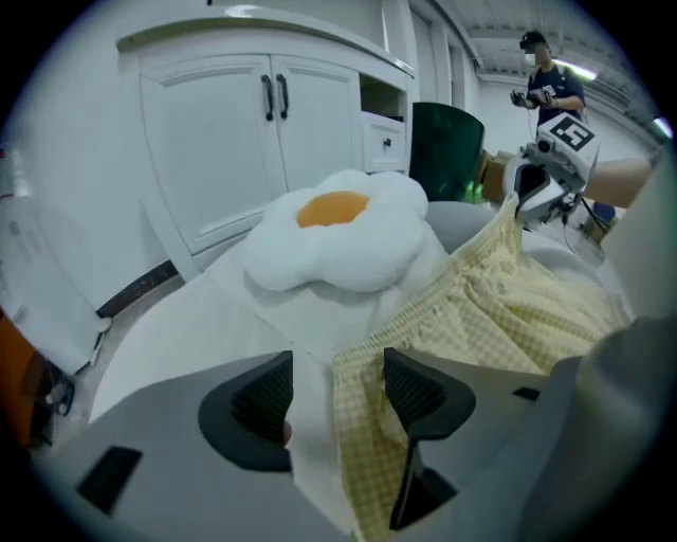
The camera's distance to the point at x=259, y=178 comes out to 33.6 centimetres.
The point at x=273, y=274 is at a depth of 17.2 centimetres.
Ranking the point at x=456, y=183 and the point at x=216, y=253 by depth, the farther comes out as the point at x=456, y=183.
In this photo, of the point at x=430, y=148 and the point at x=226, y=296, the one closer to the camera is the point at x=226, y=296.
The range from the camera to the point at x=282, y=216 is 24.8 centimetres.
